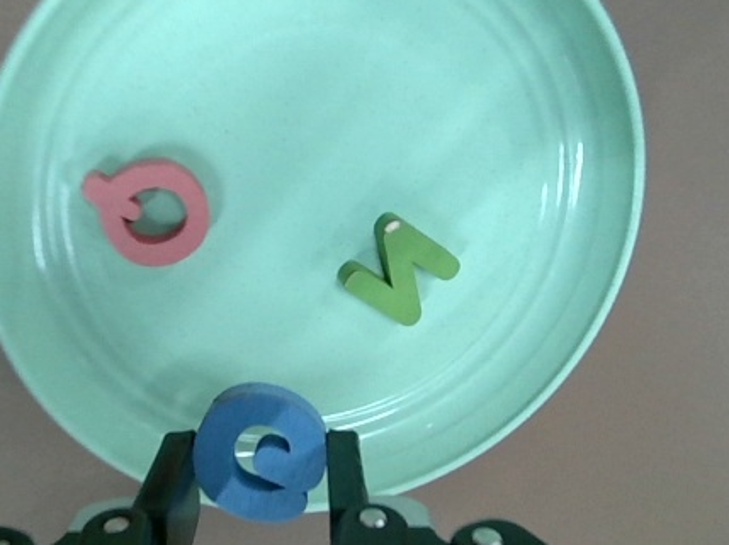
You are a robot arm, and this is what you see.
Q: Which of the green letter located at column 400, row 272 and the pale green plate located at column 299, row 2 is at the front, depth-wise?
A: The pale green plate, it seems.
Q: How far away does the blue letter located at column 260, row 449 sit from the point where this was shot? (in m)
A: Around 0.147 m.
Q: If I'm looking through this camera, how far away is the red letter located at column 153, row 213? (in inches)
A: 7.7 in, roughly.
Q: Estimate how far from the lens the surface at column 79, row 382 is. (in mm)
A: Around 196 mm.
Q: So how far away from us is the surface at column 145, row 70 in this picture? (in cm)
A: 17.9 cm.
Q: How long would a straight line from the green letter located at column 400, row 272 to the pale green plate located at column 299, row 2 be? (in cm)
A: About 9.0 cm apart.
